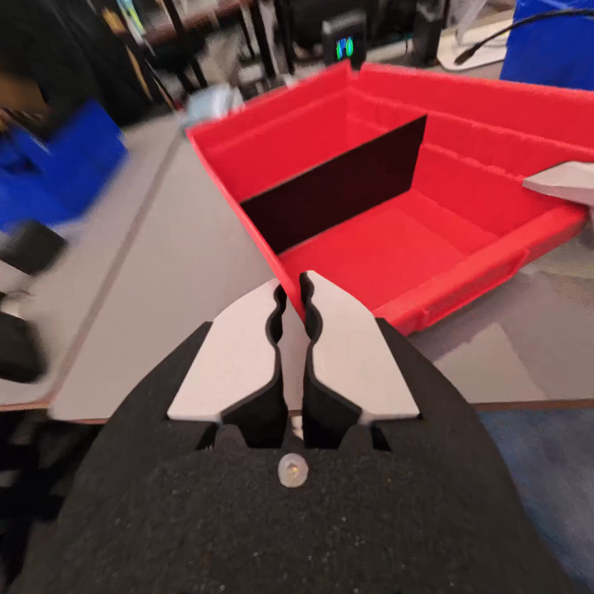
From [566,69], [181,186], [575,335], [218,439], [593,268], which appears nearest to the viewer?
[218,439]

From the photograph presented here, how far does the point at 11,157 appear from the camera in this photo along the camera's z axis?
0.549 meters

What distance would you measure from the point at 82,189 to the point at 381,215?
1.944ft

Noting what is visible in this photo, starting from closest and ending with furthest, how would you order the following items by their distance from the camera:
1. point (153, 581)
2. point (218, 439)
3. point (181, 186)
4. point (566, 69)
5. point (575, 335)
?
point (153, 581) < point (218, 439) < point (575, 335) < point (566, 69) < point (181, 186)

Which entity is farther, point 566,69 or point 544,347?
point 566,69

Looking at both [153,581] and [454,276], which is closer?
[153,581]

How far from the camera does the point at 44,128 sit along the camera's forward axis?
0.614m

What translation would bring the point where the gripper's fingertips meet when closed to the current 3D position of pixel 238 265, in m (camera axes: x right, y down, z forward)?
(-0.070, -0.029, 0.163)

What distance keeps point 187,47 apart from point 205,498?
115.7 cm

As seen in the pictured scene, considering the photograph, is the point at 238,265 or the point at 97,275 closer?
the point at 238,265

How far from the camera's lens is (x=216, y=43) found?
3.850m

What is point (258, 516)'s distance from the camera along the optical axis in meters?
0.043

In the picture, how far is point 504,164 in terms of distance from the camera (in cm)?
19.4

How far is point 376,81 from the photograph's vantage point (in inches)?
10.51

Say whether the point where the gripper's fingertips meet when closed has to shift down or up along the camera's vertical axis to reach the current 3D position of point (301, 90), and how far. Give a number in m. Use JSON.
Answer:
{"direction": "up", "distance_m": 0.229}

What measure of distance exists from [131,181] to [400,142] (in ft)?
1.807

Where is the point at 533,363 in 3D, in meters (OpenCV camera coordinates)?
(0.169, 0.047, 0.178)

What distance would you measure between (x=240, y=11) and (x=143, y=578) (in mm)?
2597

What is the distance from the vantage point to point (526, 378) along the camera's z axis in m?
0.175

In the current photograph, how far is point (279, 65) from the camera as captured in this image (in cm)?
223.2

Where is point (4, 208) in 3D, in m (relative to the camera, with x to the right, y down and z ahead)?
(-0.554, -0.169, 0.473)

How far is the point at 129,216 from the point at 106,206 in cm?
10.3

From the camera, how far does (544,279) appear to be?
0.682 feet

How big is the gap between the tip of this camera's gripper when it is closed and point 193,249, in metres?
0.253

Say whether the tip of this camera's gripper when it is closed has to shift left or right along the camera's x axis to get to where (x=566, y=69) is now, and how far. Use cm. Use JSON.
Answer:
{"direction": "right", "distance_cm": 27.6}

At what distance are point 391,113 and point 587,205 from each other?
0.194m

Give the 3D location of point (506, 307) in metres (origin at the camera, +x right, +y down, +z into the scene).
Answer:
(0.171, 0.009, 0.203)
